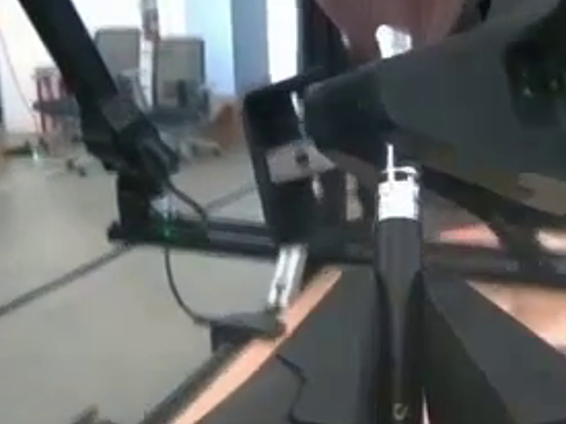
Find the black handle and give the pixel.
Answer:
[387, 350]

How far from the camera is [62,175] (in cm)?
487.3

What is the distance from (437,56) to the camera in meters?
0.122

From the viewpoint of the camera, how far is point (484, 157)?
125mm

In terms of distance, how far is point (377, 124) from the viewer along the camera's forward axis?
11.4 centimetres

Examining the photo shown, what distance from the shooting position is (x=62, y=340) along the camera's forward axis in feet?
7.935

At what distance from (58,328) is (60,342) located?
123mm

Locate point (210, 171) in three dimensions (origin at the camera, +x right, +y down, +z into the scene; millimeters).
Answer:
(-443, -257, 4273)

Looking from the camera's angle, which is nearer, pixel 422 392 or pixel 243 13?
pixel 422 392

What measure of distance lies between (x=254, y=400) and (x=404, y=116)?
0.065 meters

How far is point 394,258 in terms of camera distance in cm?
10.3

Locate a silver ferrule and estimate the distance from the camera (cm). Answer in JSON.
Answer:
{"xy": [394, 196], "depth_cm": 10.9}

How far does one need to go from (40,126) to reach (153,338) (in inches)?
120.04

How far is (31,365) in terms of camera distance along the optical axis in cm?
225.0

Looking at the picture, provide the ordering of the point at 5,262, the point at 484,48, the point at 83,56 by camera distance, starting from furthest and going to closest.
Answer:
the point at 5,262, the point at 83,56, the point at 484,48

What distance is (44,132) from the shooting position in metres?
4.954

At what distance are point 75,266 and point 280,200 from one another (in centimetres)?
304.2

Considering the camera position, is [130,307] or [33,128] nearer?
[130,307]

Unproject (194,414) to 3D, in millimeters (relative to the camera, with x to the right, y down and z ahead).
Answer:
(-58, 135, 458)
